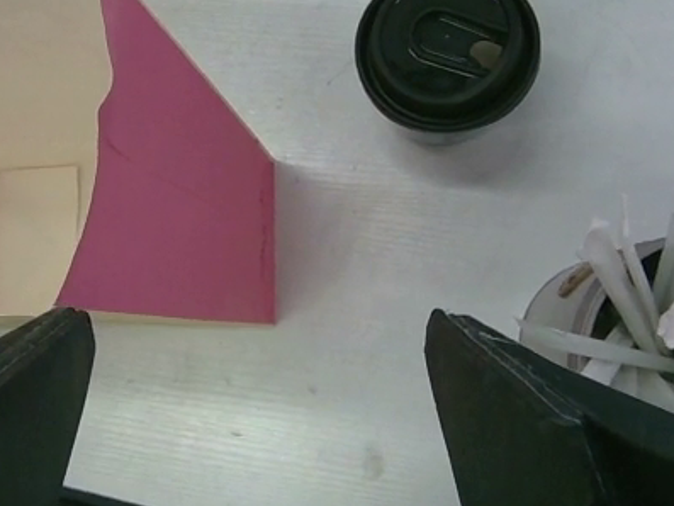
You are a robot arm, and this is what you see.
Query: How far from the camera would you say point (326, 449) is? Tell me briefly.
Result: 17 in.
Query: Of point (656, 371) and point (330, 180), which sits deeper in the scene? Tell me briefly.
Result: Farther: point (330, 180)
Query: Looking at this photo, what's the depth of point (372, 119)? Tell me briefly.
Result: Approximately 17 in.
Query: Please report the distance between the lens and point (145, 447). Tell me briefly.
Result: About 17 in.
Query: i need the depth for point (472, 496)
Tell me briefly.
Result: Maybe 5 in.
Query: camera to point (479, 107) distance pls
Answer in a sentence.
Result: Its depth is about 13 in.
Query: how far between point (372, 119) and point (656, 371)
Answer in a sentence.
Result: That's roughly 9 in.
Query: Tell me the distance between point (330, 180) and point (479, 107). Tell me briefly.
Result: 5 in
